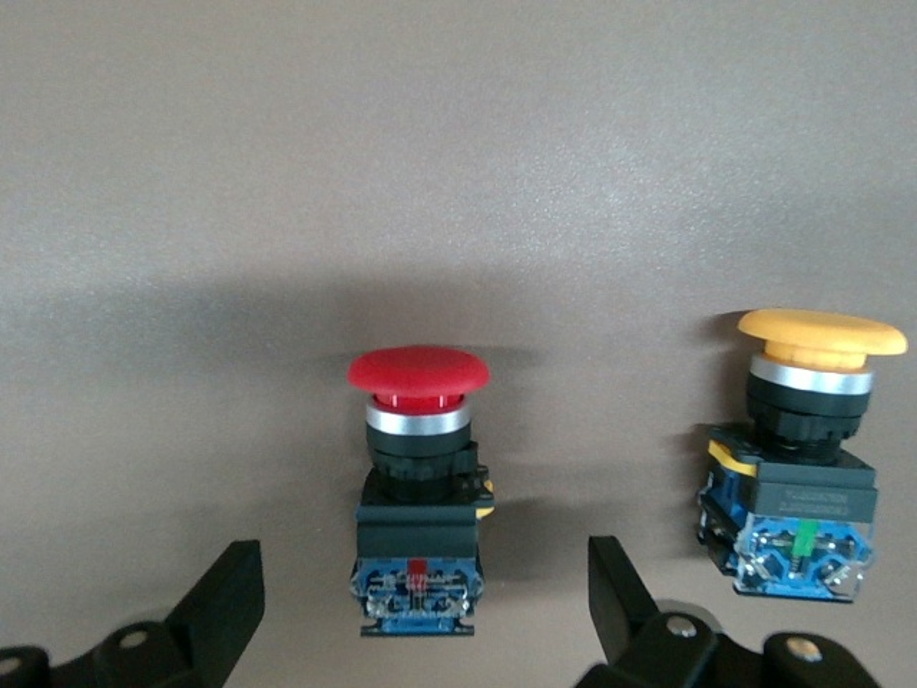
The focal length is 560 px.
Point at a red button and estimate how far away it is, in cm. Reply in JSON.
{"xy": [409, 379], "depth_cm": 14.2}
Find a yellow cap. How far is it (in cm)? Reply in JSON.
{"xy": [817, 340], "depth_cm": 13.8}
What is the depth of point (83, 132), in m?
0.160
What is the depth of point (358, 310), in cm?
16.7
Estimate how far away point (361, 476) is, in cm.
17.5
